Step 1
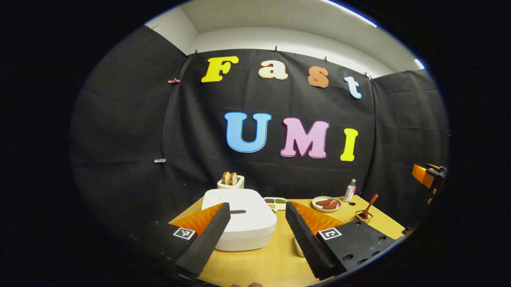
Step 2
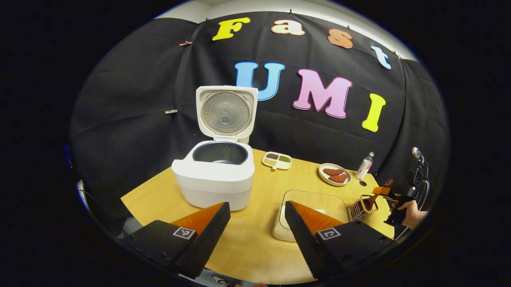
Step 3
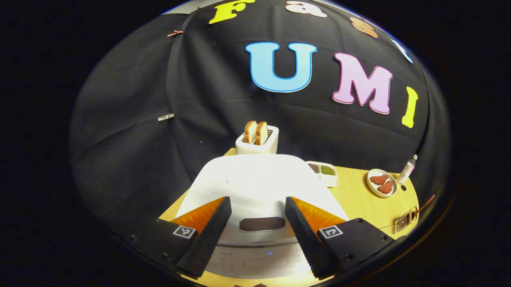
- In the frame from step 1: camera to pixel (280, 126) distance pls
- 85.6 centimeters
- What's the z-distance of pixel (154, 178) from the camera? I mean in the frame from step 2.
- 42.5 centimeters
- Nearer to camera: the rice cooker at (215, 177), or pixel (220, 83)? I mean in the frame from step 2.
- The rice cooker at (215, 177)
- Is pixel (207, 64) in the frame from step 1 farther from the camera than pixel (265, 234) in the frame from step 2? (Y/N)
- Y
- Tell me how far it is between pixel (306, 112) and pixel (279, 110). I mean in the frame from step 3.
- 12.2 centimeters
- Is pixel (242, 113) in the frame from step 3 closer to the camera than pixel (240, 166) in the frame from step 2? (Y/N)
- N
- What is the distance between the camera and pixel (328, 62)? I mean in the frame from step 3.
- 36.3 centimeters
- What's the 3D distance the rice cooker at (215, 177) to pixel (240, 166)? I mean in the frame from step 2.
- 7.1 centimeters
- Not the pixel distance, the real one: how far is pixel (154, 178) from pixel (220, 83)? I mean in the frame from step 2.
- 75.8 centimeters
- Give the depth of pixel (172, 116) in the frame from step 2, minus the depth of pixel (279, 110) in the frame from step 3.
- 29.9 centimeters
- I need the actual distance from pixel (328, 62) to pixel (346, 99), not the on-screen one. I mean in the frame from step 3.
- 20.7 centimeters
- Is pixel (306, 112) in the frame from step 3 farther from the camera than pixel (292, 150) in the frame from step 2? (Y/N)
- N
